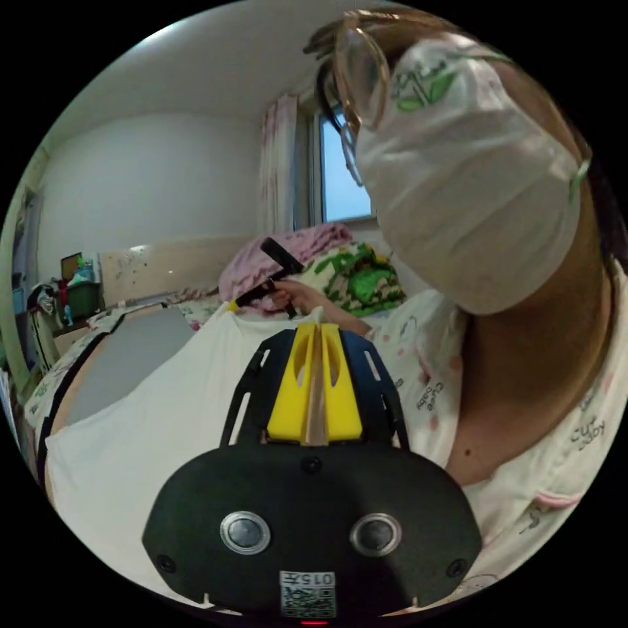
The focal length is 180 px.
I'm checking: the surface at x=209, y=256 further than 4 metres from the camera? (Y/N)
N
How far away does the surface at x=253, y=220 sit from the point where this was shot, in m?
around 3.485 metres
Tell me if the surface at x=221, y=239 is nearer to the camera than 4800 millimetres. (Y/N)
Y
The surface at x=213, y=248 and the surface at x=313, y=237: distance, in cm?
around 255.1 centimetres
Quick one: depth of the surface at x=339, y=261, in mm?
around 1292 millimetres
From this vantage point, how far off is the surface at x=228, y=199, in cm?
around 298.2 centimetres
